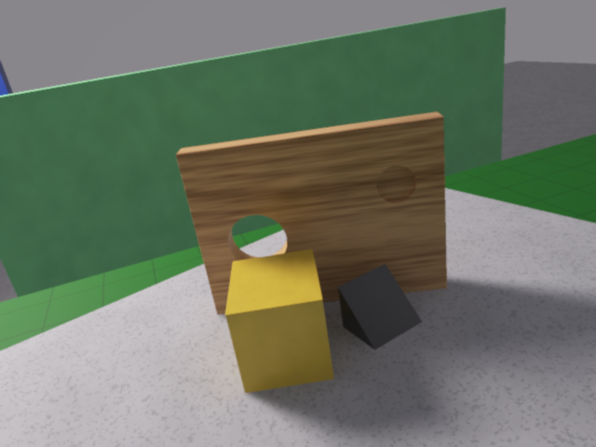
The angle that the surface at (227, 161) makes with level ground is 90 deg.
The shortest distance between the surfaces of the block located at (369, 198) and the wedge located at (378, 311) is 0.011 m.
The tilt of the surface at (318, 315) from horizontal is 90 deg.
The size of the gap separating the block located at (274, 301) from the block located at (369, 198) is 0.024 m.
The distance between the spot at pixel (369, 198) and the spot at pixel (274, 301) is 0.129 m.
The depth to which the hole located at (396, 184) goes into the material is 0.008 m.
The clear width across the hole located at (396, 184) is 0.033 m.
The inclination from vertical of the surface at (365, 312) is 46 deg.
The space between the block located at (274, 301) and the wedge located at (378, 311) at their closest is 0.016 m.
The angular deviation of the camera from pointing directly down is 66 deg.
